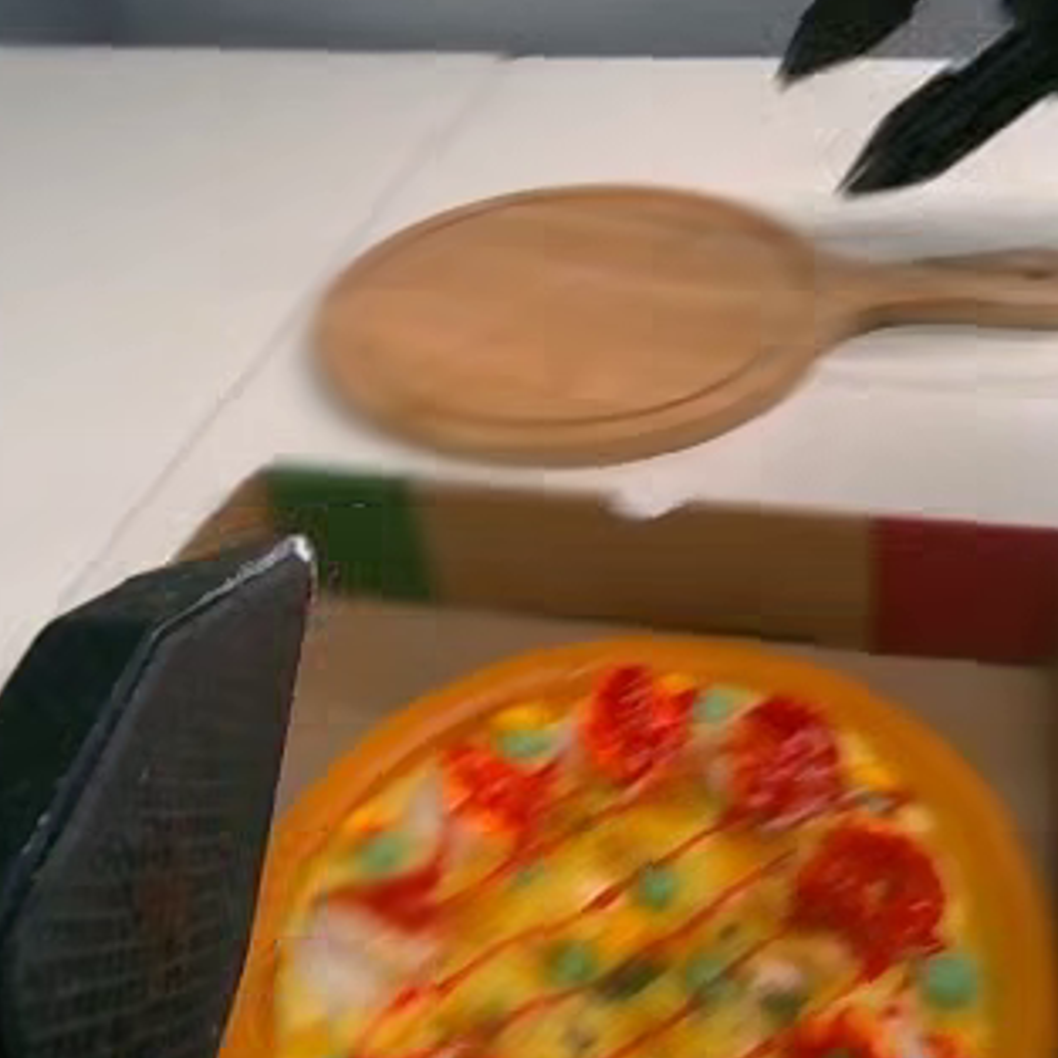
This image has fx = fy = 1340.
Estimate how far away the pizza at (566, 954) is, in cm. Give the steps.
Real size ≈ 14.9 cm
Edge pixels: (268, 954), (1008, 954)
Size in pixels = 1008 - 268 = 740 px
Distance from the camera = focal length * real size / size in pixels = 1340 * 14.9 / 740 = 27.0 cm
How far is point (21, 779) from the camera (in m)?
0.065
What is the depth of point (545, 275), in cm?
52.3
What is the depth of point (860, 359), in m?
0.471
